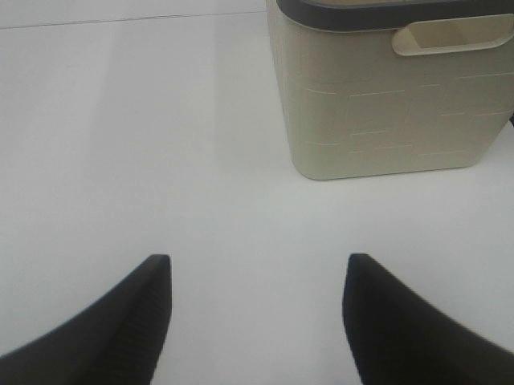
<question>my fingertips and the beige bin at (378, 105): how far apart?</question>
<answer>27.4 centimetres</answer>
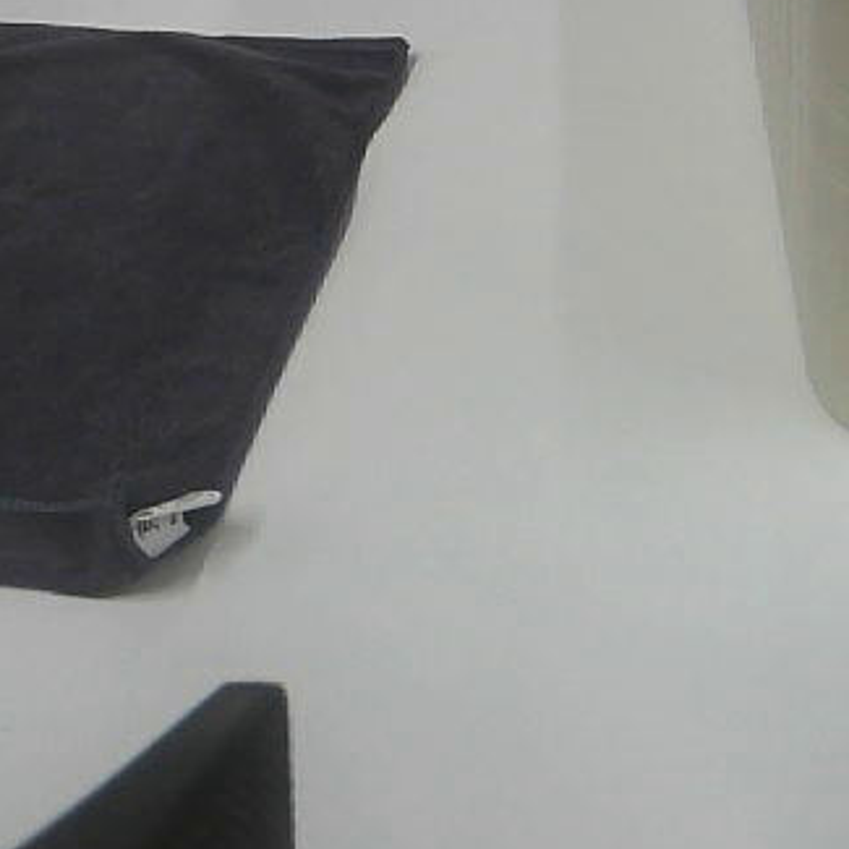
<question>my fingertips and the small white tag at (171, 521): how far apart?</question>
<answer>34.5 centimetres</answer>
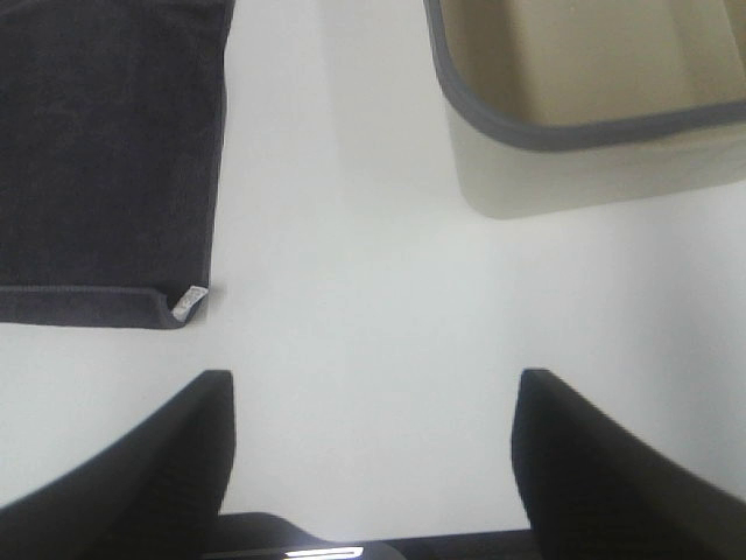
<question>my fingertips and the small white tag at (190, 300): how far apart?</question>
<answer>34.5 centimetres</answer>
